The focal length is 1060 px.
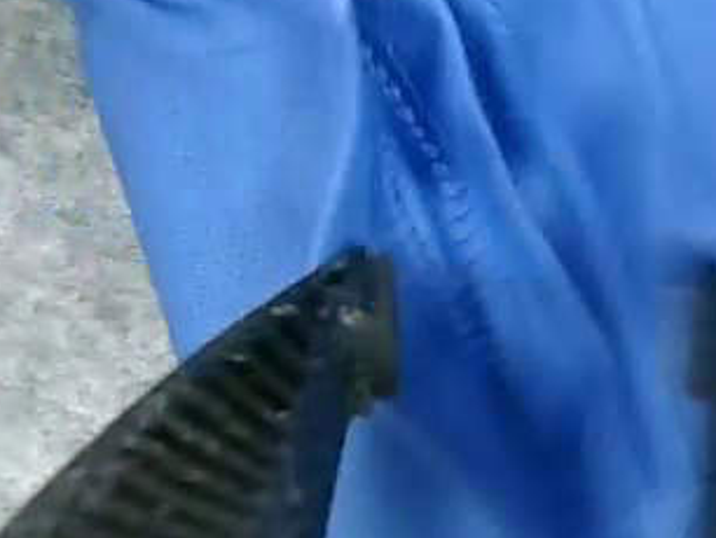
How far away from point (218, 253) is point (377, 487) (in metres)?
0.041

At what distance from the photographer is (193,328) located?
155 mm

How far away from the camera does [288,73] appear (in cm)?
13.4

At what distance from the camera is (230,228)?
147 mm

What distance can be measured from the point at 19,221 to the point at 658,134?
0.094 m

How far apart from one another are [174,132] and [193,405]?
0.048 metres

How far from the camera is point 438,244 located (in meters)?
0.143

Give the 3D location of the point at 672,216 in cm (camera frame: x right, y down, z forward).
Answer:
(4.1, -0.7, 13.8)

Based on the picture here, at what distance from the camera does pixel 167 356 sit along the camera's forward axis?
0.175m

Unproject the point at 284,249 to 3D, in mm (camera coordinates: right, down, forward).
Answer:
(-10, -3, 146)

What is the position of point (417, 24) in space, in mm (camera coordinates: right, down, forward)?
(7, -30, 129)

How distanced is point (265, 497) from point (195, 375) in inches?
0.68

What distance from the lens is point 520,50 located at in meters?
0.130

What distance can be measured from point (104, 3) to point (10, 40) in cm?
1.9

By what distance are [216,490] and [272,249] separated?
5.4cm

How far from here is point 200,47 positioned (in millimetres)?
135

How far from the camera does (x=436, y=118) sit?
0.135 meters

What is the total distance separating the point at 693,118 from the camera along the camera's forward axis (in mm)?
130
